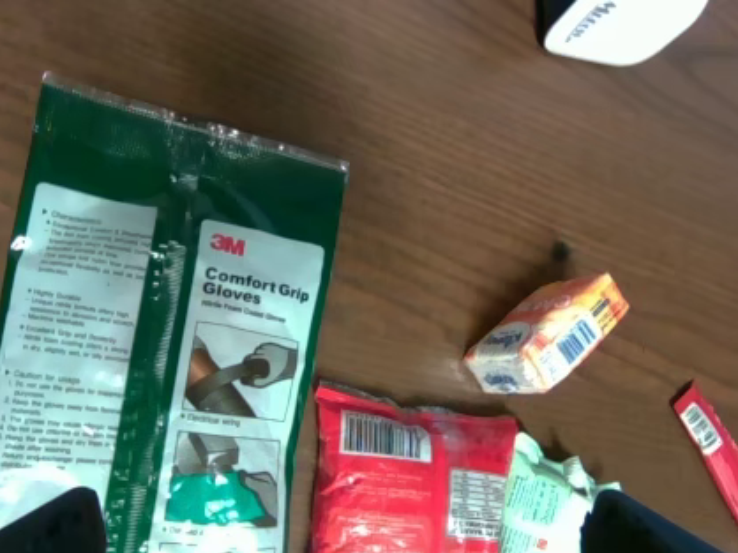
Would a person carrying the green glove pack located at [172, 241] over to the small orange box located at [557, 325] have to move it toward the right or the left side of the photo?
=> right
To get the small orange box located at [557, 325] onto the green glove pack located at [172, 241], is the required image direction down or up?
=> up
